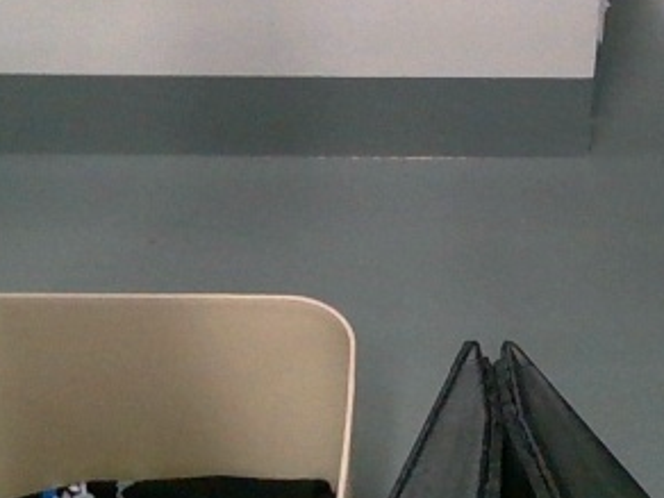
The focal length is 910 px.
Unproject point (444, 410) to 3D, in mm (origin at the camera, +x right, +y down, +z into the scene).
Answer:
(11, 15, 85)

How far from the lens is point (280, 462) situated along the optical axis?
0.70 metres

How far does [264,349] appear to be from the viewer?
0.64m

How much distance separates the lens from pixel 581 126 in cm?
115.5

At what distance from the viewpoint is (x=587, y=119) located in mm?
1149

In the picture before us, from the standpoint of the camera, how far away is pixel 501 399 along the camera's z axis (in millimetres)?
87

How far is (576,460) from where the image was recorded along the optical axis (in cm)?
7.8

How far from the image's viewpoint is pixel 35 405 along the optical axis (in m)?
0.69

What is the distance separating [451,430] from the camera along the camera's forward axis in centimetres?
8.3

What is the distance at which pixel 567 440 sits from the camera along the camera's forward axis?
8.1 centimetres
